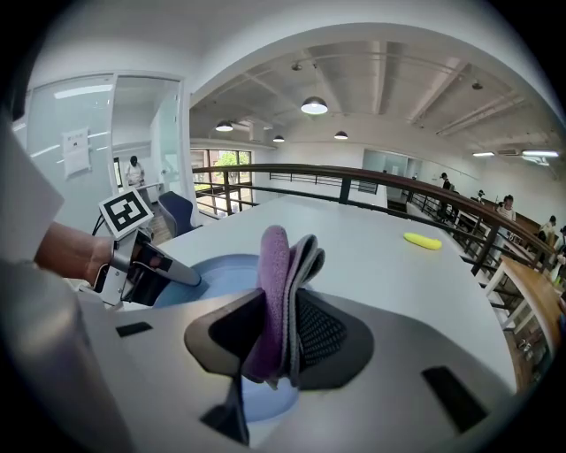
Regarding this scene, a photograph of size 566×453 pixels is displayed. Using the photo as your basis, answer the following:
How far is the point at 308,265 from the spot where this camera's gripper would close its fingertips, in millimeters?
34

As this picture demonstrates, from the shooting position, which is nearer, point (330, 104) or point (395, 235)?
point (395, 235)

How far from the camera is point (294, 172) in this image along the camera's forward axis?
103.9cm

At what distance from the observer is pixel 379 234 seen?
47.2 cm

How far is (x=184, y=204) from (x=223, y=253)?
115.9cm

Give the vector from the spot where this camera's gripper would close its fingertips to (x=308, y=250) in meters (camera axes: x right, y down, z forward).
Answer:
(0.029, -0.030, 0.009)

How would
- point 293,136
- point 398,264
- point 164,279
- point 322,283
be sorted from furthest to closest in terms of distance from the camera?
point 293,136 > point 398,264 > point 322,283 > point 164,279

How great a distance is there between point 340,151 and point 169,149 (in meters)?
6.22

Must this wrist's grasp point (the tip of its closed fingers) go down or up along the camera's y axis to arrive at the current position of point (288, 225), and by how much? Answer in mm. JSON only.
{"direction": "up", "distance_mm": 50}

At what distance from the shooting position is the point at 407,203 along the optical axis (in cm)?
430.1

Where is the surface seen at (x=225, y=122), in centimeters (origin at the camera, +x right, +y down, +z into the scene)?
(-178.7, -314.1, 333.5)

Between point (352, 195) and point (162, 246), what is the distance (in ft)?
20.80

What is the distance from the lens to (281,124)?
5.75 metres

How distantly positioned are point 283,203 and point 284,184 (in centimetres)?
633.3

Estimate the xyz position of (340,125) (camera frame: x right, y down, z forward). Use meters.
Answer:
(2.484, -4.338, 4.785)

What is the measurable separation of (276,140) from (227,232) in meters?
6.79

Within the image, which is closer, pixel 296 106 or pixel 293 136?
pixel 296 106

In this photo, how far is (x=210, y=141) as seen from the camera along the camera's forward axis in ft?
13.61

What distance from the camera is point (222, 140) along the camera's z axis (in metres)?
4.44

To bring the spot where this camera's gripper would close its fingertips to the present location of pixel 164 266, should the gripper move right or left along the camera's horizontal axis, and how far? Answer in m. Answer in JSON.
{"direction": "left", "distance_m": 0.165}

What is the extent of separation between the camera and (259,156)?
273.01 inches

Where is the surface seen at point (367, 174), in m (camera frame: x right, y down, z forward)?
(0.550, -0.325, 0.759)

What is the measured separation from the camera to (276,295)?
9.4 centimetres

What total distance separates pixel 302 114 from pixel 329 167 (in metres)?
5.93

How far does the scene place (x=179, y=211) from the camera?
1.03 meters

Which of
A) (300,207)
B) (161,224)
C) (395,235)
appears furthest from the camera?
(161,224)

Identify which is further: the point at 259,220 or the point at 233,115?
the point at 233,115
